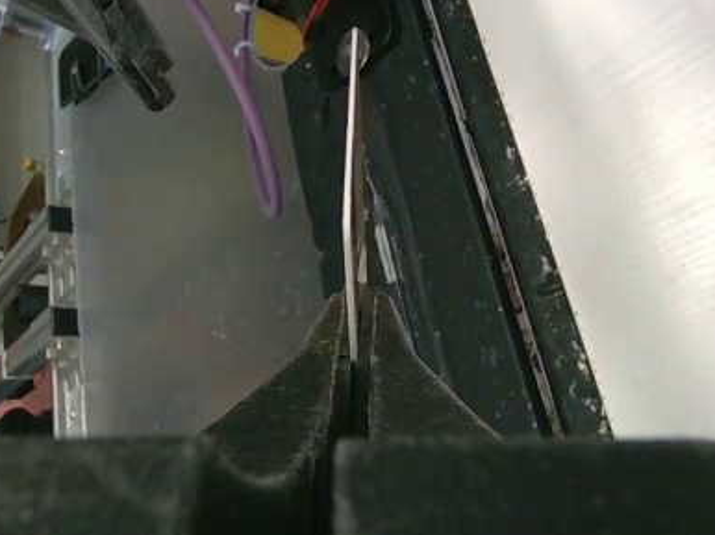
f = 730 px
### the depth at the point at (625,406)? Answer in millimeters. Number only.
300

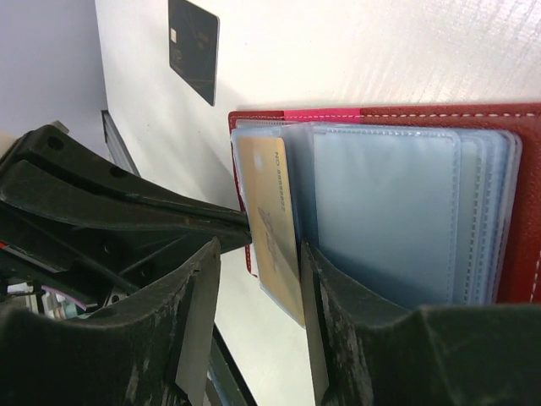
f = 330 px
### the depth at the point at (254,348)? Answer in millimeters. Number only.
257

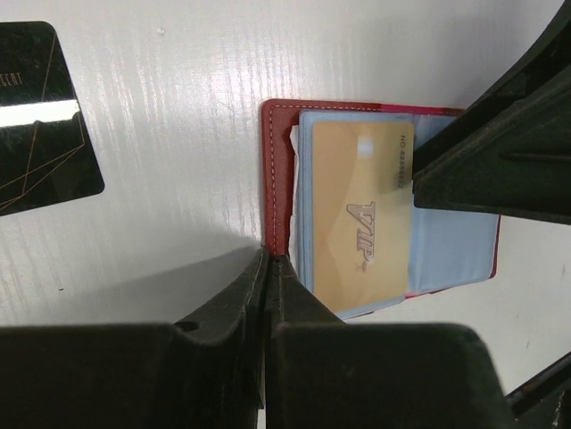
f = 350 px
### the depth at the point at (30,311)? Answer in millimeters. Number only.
115

